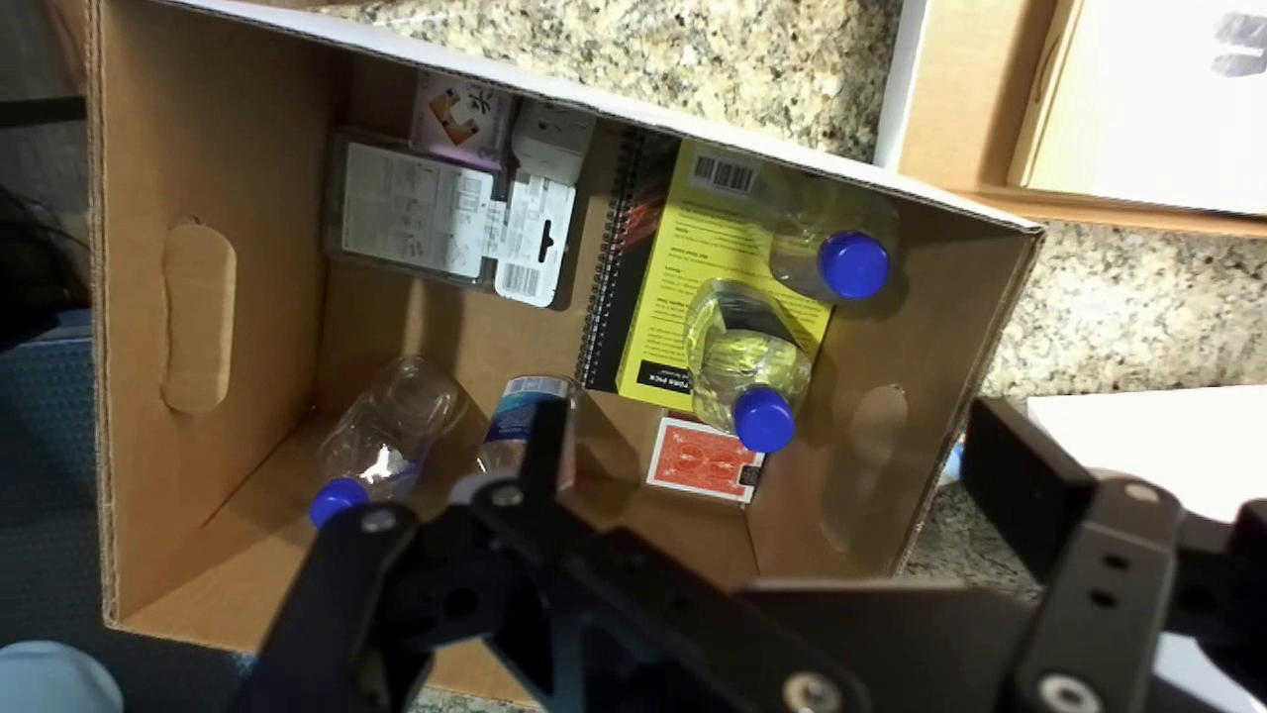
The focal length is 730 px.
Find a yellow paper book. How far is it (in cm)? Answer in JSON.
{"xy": [710, 246], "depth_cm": 51.3}
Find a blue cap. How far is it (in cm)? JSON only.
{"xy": [851, 254], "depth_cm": 32.7}
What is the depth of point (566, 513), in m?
0.113
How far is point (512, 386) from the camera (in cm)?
57.5
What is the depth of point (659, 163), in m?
0.521
